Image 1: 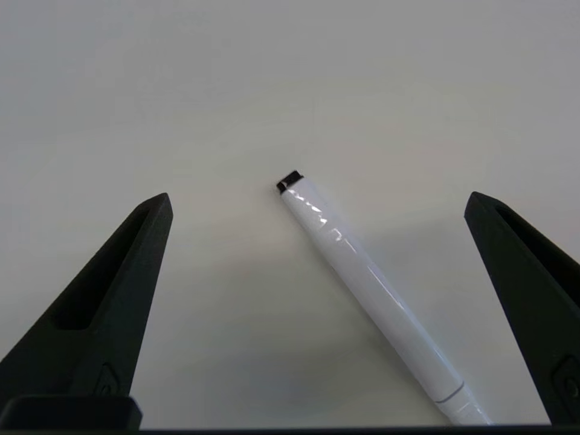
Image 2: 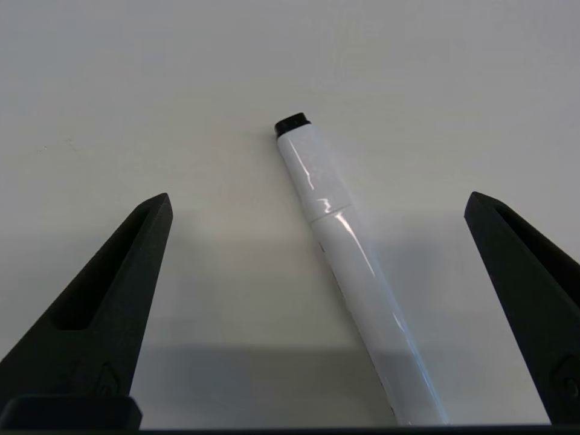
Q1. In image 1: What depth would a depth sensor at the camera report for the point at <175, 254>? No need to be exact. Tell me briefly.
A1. The depth at the point at <175, 254> is 7 inches.

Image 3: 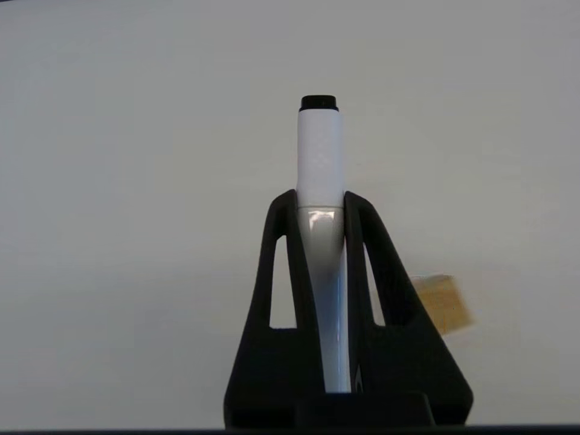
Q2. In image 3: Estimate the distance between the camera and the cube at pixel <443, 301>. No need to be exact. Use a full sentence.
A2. Looking through the camera, the cube at pixel <443, 301> is about 7 inches away.

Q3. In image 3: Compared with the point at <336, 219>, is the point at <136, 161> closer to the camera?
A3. no

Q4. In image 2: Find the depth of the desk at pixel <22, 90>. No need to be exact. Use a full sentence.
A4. The camera sees the desk at pixel <22, 90> at a depth of 6 inches.

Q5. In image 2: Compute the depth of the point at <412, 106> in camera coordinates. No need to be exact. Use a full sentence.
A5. Looking through the camera, the point at <412, 106> is about 6 inches away.

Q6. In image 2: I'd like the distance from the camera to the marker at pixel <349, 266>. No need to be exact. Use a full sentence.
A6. The camera sees the marker at pixel <349, 266> at a depth of 5 inches.

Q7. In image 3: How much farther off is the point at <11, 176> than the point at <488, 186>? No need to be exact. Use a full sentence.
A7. Subtracting the depth of the point at <488, 186> from that of the point at <11, 176> gives 2 inches.

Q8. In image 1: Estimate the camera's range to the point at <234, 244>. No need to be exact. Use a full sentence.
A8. The point at <234, 244> has a depth from the camera of 7 inches.

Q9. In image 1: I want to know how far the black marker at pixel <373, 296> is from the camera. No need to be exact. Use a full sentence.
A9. The black marker at pixel <373, 296> lies at roughly 7 inches from the camera.

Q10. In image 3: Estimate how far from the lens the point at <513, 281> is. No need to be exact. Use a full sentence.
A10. Measured from the camera, the point at <513, 281> is 8 inches away.

